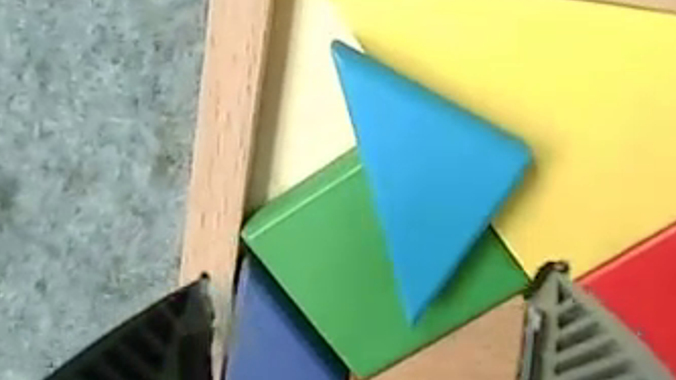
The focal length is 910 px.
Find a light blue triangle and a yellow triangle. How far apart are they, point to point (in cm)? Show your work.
Light blue triangle: at (441, 167), depth ≈ 14.4 cm
Yellow triangle: at (650, 112), depth ≈ 14.2 cm
Gap in the image plane ≈ 3.3 cm
Depth gap = 14.4 - 14.2 = 0.2 cm
Total distance = sqrt(gap in the image plane^2 + depth gap^2) = sqrt(3.3^2 + 0.2^2) = 3.3 cm
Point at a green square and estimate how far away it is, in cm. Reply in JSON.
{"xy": [315, 238], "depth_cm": 15.5}
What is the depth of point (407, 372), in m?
0.162
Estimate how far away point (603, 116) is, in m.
0.143
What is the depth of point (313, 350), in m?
0.163
